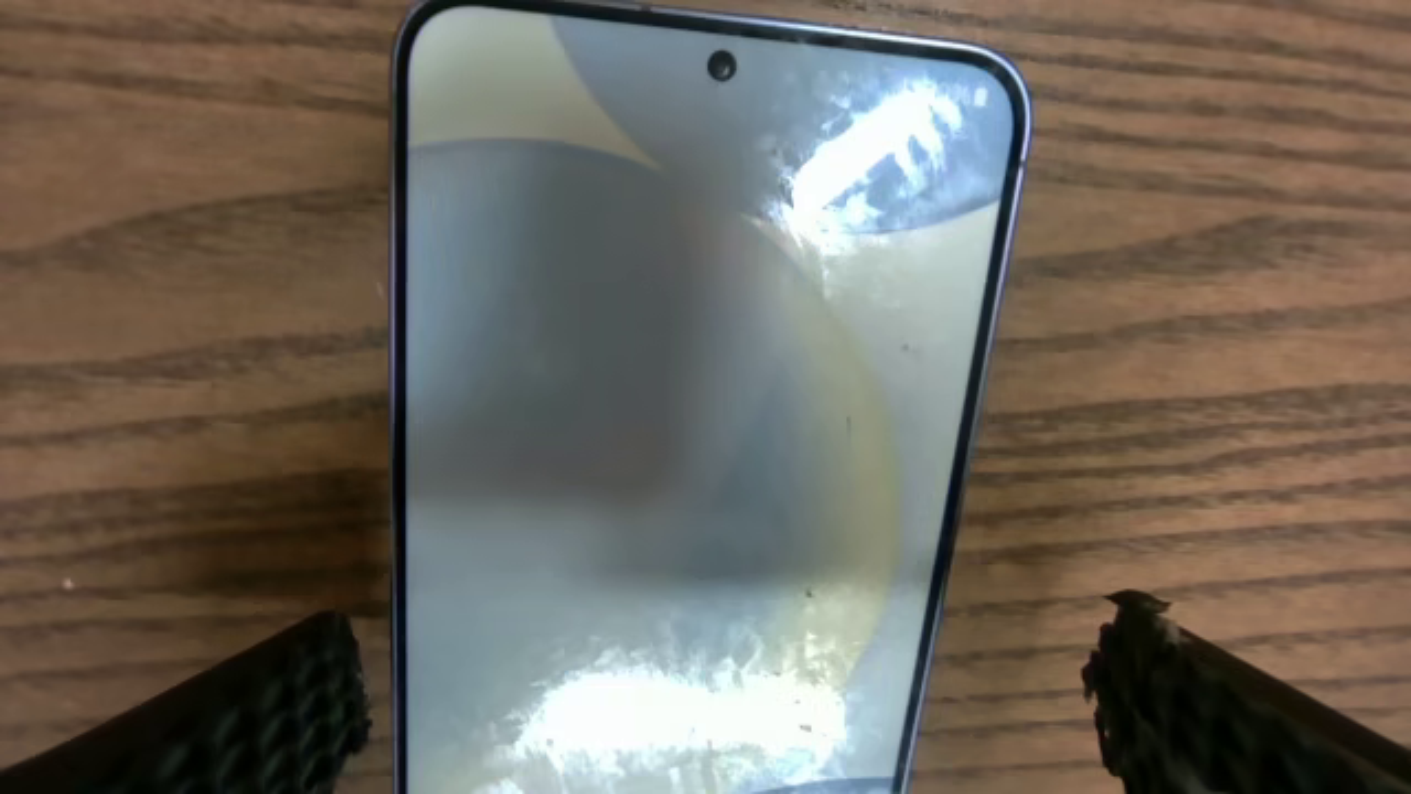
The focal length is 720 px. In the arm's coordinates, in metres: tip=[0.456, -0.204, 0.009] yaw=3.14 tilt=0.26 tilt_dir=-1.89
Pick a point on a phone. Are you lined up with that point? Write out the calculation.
Phone: at (708, 188)
Going straight down, the gripper lands at: (698, 635)
Offset right in the picture ≈ 0.001 m
Offset up in the picture ≈ 0.059 m
Picture right, in the arm's axes = (cos(yaw), sin(yaw)) = (cos(3.14), sin(3.14)) = (-1.000, 0.002)
Picture up, in the arm's axes = (-sin(yaw), cos(yaw)) = (-0.002, -1.000)
Move = offset right · picture right + offset up · picture up = 0.001 · (-1.000, 0.002) + 0.059 · (-0.002, -1.000) = (-0.001, -0.059) m
Goal = tip + move = (0.456, -0.204) + (-0.001, -0.059) = (0.455, -0.263) m
Length of the move = √((-0.001)² + (-0.059)²) = 0.059 m
Lined up (within 0.02 m)? 0.059 ≥ 0.02, so no
